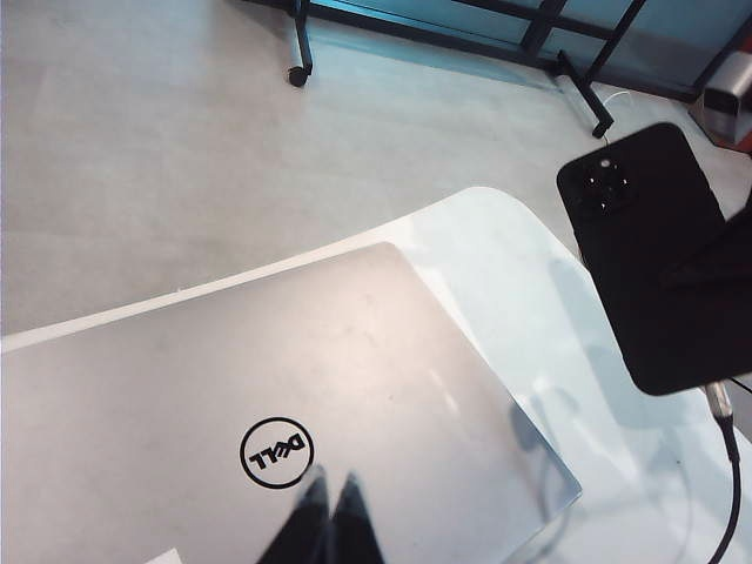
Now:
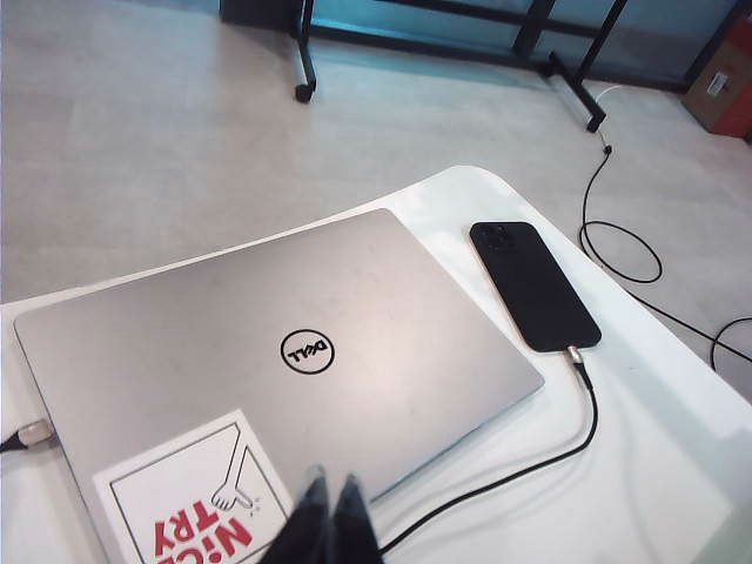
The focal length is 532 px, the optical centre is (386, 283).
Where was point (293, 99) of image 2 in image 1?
[286, 82]
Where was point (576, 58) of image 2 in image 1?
[585, 59]
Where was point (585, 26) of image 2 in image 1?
[597, 26]
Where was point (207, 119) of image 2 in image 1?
[191, 97]
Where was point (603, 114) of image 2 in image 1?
[610, 120]
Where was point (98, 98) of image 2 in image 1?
[72, 66]
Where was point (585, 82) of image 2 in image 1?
[593, 85]
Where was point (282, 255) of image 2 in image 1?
[254, 306]
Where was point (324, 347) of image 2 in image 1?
[301, 445]
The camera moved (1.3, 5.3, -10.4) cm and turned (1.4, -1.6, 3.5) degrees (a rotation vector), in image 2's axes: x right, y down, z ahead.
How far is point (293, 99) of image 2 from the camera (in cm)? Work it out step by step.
Match in image 1: (286, 82)
Lens distortion: small
Corrected for the turn = (286, 82) rotated by (-1.4, 1.6, -3.5) degrees = (291, 104)
Disparity in y = 104 - 99 = 5 px, too small to triangulate
Depth by eye ≈ 194.0 cm
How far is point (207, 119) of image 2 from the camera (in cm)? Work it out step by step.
Match in image 1: (191, 97)
Lens distortion: small
Corrected for the turn = (191, 97) rotated by (-1.4, 1.6, -3.5) degrees = (199, 125)
Disparity in x = 199 - 207 = -8 px, too small to triangulate
Depth by eye ≈ 173.0 cm
